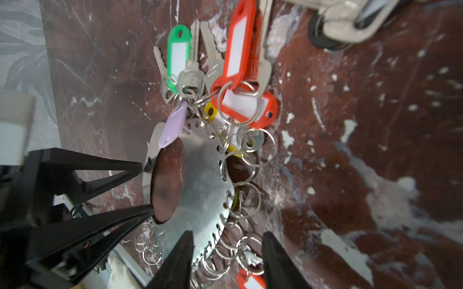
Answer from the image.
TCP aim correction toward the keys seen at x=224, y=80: 0.00 m right, 0.08 m up
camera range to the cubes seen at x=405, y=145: not in view
